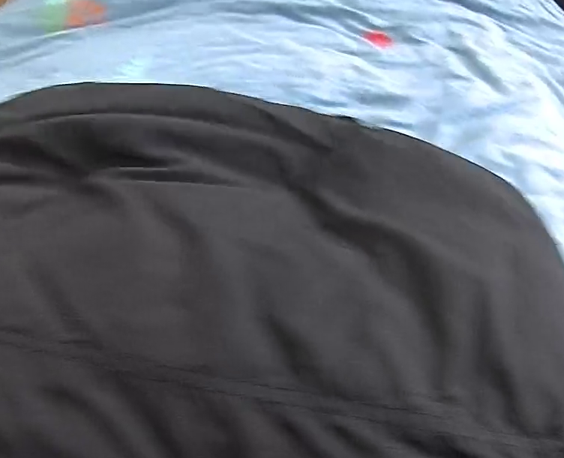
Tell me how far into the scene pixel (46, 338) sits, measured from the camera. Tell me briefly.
Maybe 0.156 m.
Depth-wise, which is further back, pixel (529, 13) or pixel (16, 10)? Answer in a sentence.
That would be pixel (16, 10).
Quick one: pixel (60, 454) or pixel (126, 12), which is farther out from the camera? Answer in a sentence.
Pixel (126, 12) lies farther out.
